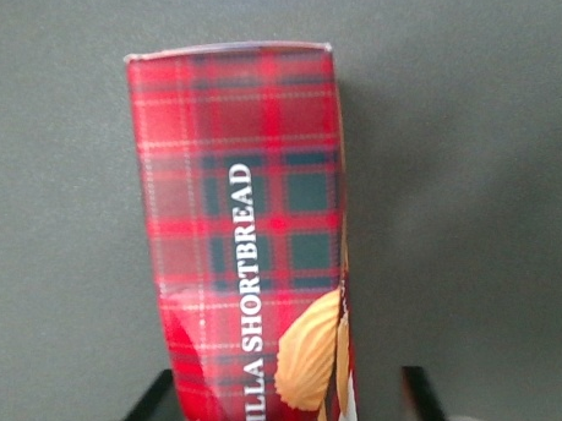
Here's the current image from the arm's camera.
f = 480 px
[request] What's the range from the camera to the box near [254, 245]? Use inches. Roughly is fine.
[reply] Approx. 4 inches
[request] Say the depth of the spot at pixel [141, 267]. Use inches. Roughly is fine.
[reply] Approx. 8 inches
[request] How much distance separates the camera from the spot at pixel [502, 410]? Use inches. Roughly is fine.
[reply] Approx. 8 inches
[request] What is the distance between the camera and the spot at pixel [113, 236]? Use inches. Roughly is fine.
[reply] Approx. 8 inches
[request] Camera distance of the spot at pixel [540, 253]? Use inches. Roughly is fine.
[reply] Approx. 8 inches
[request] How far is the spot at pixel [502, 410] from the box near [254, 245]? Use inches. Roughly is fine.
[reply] Approx. 7 inches
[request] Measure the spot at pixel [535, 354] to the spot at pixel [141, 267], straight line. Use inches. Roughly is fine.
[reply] Approx. 7 inches
